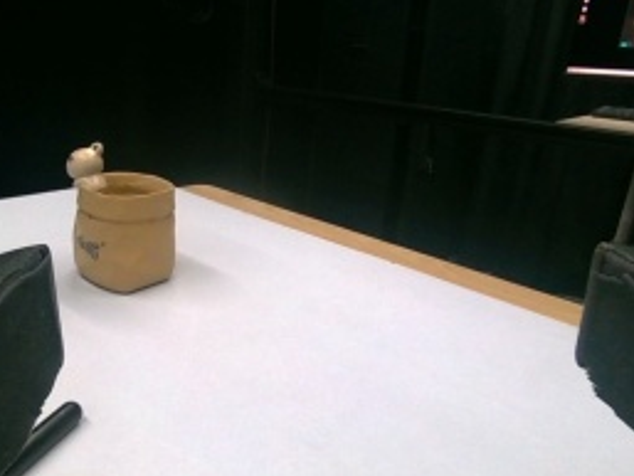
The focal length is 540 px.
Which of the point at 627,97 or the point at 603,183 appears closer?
the point at 627,97

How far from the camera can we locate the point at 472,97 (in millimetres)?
1929

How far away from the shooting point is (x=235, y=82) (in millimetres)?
1459

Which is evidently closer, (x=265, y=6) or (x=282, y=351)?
(x=282, y=351)

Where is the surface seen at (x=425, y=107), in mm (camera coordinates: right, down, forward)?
(241, -295, 1228)

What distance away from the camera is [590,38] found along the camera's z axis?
1525 mm

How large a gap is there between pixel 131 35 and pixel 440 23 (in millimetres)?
890

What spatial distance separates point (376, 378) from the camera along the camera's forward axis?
0.33 metres

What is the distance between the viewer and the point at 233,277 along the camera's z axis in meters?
0.44

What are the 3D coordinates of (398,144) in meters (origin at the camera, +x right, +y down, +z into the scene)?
(0.232, -0.272, 1.579)

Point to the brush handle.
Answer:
[43, 435]

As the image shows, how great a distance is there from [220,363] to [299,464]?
91mm

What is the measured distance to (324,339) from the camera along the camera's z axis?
1.207 ft

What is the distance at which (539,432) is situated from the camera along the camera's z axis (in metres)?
0.30

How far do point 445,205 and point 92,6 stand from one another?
4.570ft

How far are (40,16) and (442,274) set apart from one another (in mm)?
969

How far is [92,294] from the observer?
38.6cm

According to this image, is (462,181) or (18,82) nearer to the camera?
(18,82)
